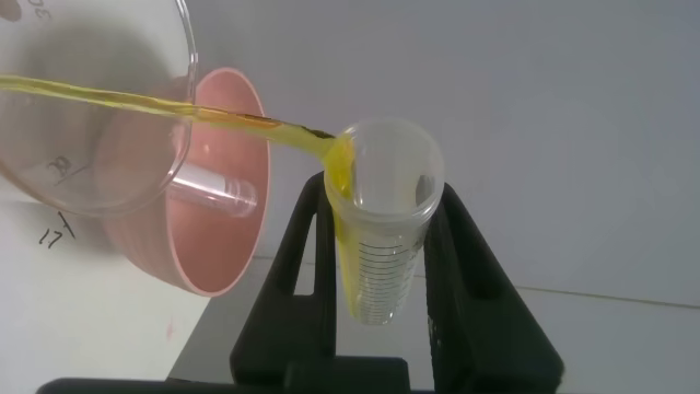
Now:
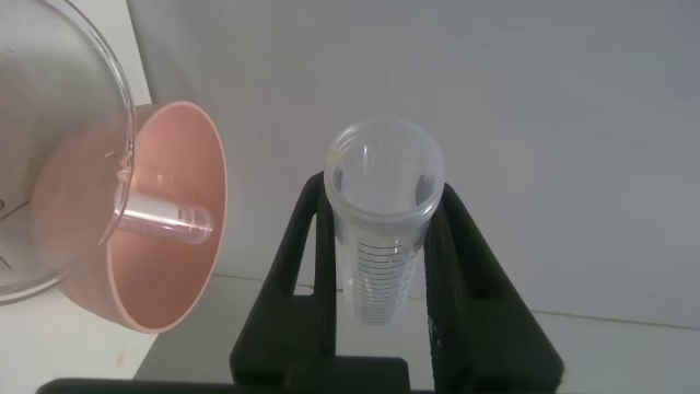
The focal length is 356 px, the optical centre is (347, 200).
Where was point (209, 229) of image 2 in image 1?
[253, 203]
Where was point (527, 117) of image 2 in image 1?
[581, 78]
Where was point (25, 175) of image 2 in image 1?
[87, 141]
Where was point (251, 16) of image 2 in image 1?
out of view
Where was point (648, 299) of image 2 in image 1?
out of view
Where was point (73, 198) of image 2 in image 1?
[134, 157]
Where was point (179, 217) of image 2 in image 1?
[226, 189]
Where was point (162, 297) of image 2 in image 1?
[212, 265]
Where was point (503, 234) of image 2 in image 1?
[552, 208]
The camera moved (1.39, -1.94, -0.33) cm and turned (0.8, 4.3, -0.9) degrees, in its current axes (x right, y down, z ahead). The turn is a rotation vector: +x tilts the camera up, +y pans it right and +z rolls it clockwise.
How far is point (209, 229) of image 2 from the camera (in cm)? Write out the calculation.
Same point in image 1: (253, 203)
Lens distortion: small
Corrected for the turn = (253, 203) rotated by (-0.8, -4.3, 0.9) degrees = (224, 206)
Disparity in y = 206 - 229 = -23 px
Pixels from centre = 206 - 200 = 6 px
Depth = (focal length * move down - pixels from centre * move ahead) / disparity = (356 * (-1.94) - 6 * (-0.33)) / (-23) = (-690.64 - (-1.98)) / (-23) = -688.66 / (-23) = 29.9 cm
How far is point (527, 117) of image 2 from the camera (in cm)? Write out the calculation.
Same point in image 1: (581, 78)
Lens distortion: small
Corrected for the turn = (581, 78) rotated by (-0.8, -4.3, 0.9) degrees = (545, 92)
Disparity in y = 92 - 117 = -25 px
Pixels from centre = 92 - 200 = -108 px
Depth = (focal length * move down - pixels from centre * move ahead) / disparity = (356 * (-1.94) - (-108) * (-0.33)) / (-25) = (-690.64 - 35.64) / (-25) = -726.28 / (-25) = 29.1 cm
